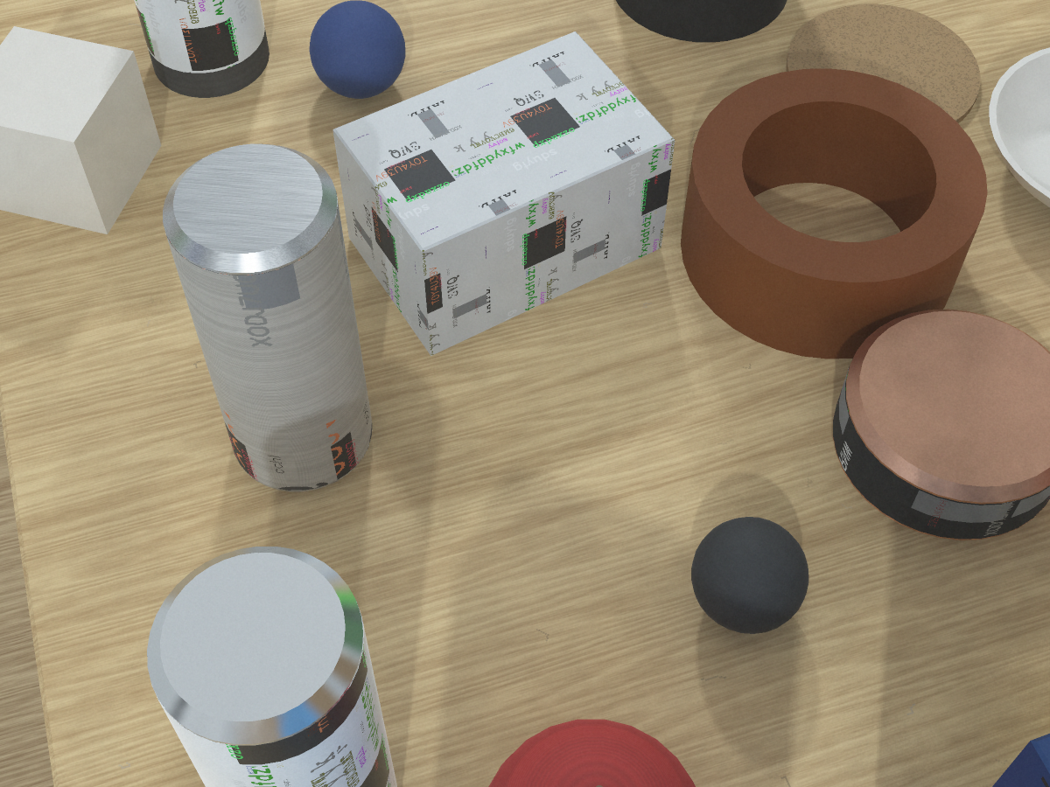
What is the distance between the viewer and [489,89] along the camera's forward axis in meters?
0.55

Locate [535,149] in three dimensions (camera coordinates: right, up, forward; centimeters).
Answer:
(0.4, 9.3, 53.1)

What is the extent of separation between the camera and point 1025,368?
1.673 feet

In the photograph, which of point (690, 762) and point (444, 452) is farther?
point (444, 452)

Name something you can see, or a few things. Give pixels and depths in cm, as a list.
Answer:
- box [504, 189]: 51.9 cm

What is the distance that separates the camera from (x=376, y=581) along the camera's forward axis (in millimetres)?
498

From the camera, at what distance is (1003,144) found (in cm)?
58.7

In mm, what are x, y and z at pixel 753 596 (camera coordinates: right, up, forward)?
(75, -67, 459)

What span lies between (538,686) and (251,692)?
162mm

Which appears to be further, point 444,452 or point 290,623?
point 444,452

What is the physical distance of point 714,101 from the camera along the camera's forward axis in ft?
2.09

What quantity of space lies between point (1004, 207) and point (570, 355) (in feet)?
0.67

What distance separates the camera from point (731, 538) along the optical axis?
46.6 cm

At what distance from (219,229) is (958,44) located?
39.7 centimetres

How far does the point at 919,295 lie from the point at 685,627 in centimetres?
15.9

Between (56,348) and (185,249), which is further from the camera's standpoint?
(56,348)

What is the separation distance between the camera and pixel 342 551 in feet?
1.66

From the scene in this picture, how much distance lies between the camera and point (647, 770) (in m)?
0.40
